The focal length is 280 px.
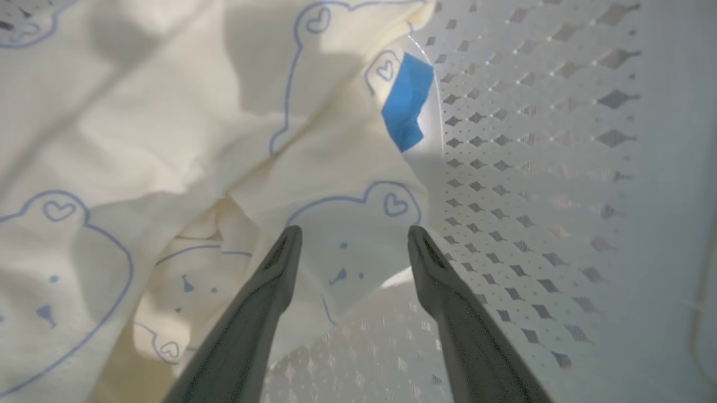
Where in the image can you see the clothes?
(167,140)

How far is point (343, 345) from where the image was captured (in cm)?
15.4

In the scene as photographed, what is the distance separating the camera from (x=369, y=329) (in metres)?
0.154

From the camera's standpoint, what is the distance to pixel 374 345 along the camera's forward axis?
147mm

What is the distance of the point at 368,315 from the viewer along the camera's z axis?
16.1cm

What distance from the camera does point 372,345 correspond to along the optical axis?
0.147 meters

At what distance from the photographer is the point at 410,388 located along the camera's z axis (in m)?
0.123
